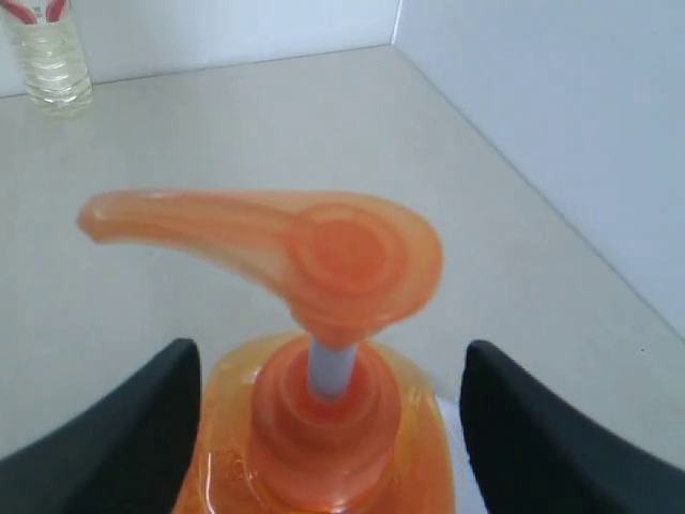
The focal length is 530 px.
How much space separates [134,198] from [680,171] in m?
0.463

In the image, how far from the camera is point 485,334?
0.426 metres

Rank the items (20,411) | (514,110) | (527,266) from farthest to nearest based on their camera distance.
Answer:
1. (514,110)
2. (527,266)
3. (20,411)

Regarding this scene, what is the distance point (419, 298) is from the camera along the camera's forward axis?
0.442 m

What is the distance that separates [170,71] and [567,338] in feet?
1.766

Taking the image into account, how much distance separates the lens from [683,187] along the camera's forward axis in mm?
412

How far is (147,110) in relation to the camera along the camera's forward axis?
60.2cm

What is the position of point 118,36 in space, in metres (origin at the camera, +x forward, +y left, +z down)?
(0.604, 0.253, -0.225)

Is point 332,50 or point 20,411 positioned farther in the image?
point 332,50

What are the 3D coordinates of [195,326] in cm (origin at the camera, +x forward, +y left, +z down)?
(40.9, 11.3, 7.0)

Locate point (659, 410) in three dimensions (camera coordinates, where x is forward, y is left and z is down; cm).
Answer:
(39.3, -23.5, 13.0)

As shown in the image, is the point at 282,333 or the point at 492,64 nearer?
the point at 282,333

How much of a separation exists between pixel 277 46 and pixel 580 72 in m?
0.381

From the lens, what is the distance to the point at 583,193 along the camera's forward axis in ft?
1.655

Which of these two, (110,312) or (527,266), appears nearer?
(110,312)

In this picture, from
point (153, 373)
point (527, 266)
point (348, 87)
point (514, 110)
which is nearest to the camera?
point (153, 373)

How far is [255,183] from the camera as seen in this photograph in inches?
20.89

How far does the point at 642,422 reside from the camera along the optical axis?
38.5cm

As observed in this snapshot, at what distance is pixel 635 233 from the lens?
464 mm

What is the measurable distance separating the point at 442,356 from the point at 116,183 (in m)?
0.346

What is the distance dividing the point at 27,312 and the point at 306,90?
40.1 cm

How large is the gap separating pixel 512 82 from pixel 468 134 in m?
0.082

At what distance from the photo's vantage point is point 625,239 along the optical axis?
474 mm
